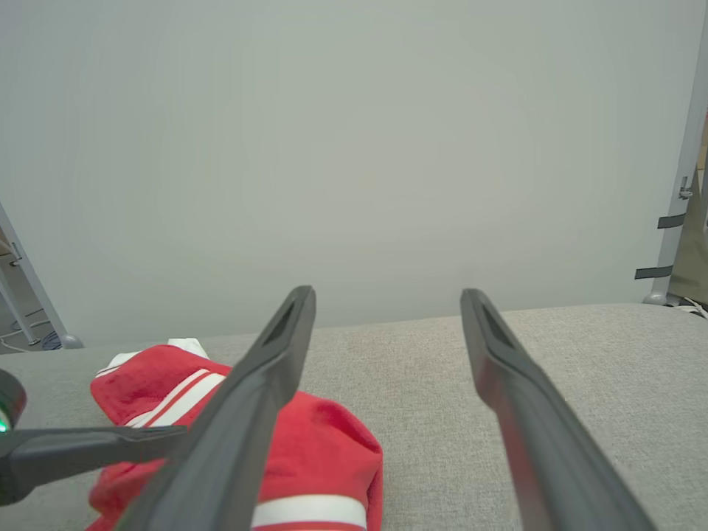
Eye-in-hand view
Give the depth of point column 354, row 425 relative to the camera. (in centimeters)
~21.7cm.
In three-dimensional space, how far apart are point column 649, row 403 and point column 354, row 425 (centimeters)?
~24.0cm.
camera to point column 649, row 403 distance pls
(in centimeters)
~26.8cm.
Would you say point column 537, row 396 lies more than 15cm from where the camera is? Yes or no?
No.
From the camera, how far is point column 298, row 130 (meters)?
~0.570m.
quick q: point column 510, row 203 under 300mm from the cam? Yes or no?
No.
